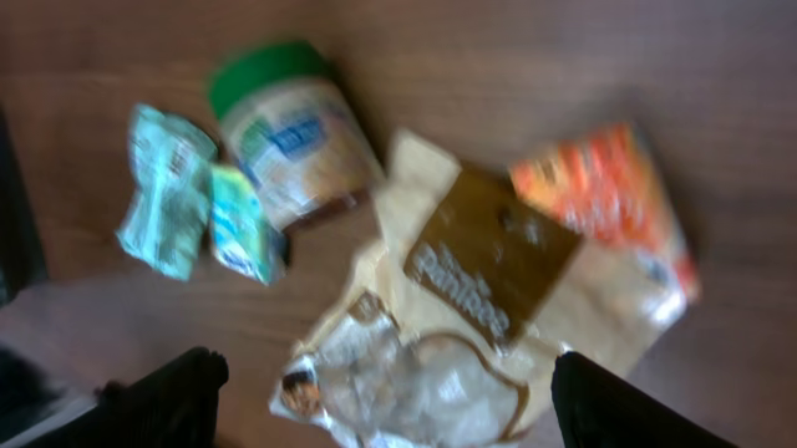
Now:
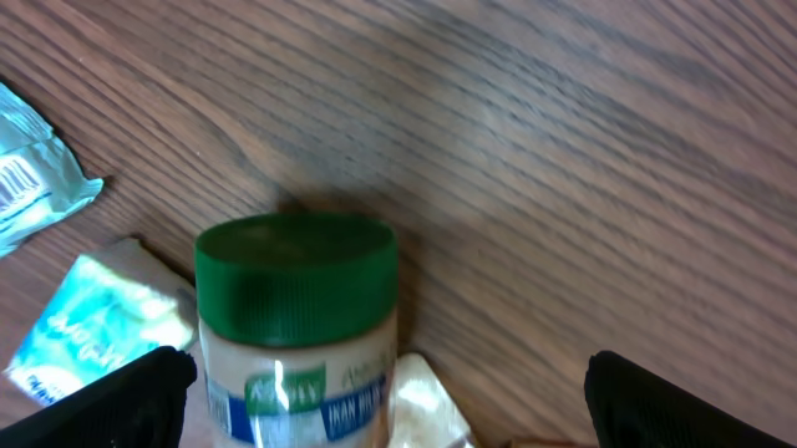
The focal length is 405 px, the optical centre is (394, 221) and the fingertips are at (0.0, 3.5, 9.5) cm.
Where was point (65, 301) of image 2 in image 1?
[216, 198]
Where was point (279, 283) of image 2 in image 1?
[223, 75]
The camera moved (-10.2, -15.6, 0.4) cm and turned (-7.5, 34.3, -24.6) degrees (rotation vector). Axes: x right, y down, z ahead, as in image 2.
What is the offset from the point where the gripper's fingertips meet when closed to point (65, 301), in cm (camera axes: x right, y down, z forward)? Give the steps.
Match in image 1: (216, 198)
Lens distortion: small
Without the rotation = (216, 198) rotated by (7.5, -34.3, 24.6) degrees = (-188, -97)
Disparity in y = -97 - 301 = -398 px
Pixels from centre = -97 - 221 = -318 px
Depth = (focal length * move down - pixels from centre * move ahead) / disparity = (405 * (-15.6) - (-318) * 0.4) / (-398) = (-6318 - (-127.2)) / (-398) = -6190.8 / (-398) = 15.6 cm
Right of the camera ≈ -12.9 cm
Down from the camera ≈ 3.1 cm
From the fingertips = (right, down, depth) - fingertips = (-12.9, 3.1, 15.6) - (0.0, 3.5, 9.5) = (-12.9, -0.4, 6.1) cm
Would closing now pinch that exact spot? no
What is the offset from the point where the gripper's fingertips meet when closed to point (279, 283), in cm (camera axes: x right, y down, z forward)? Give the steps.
Match in image 1: (223, 75)
Lens distortion: small
Without the rotation = (223, 75) rotated by (7.5, -34.3, 24.6) degrees = (-77, -278)
Disparity in y = -278 - 283 = -561 px
Pixels from centre = -278 - 221 = -499 px
Depth = (focal length * move down - pixels from centre * move ahead) / disparity = (405 * (-15.6) - (-499) * 0.4) / (-561) = (-6318 - (-199.6)) / (-561) = -6118.4 / (-561) = 10.9 cm
Right of the camera = (x - centre x) * depth / focal length = (279 - 394) * 10.9 / 405 = -3.1 cm
Down from the camera = (y - centre y) * depth / focal length = (283 - 221) * 10.9 / 405 = 1.7 cm
From the fingertips = (right, down, depth) - fingertips = (-3.1, 1.7, 10.9) - (0.0, 3.5, 9.5) = (-3.1, -1.8, 1.4) cm
Would closing now pinch that exact spot? no
